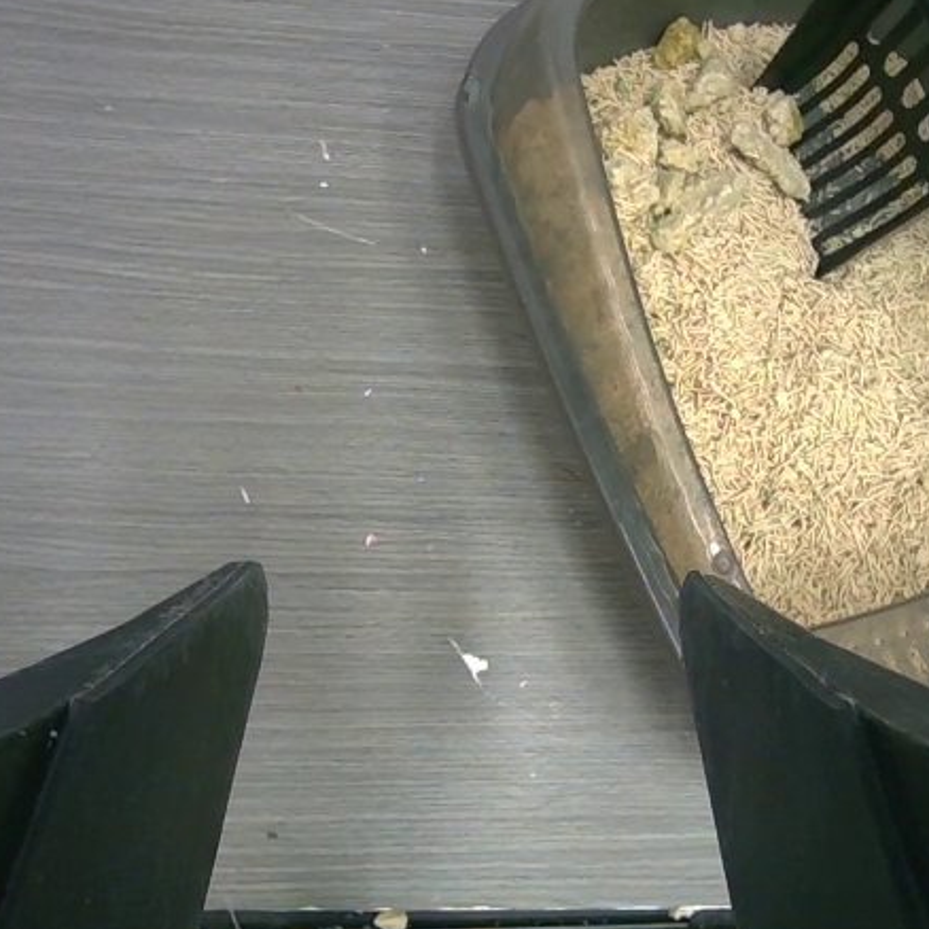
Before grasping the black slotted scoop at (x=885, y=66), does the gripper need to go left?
no
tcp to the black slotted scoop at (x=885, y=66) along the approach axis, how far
about 10.4 in
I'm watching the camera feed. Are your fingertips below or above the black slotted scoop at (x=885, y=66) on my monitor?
below
